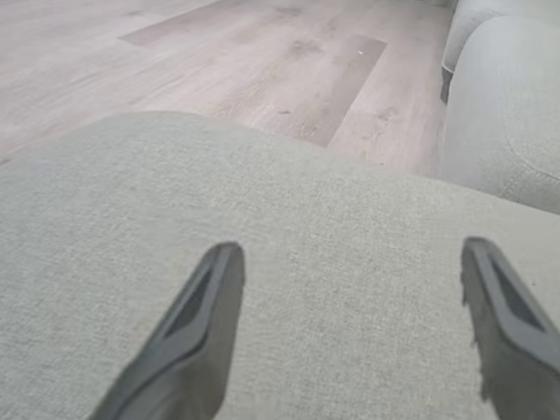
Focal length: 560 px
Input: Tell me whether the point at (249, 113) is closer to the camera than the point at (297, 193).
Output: Nope.
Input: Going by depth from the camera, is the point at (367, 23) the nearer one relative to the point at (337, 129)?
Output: Nope.
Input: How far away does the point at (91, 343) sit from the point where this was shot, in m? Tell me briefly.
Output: From where the picture was taken, the point at (91, 343) is about 0.3 m away.
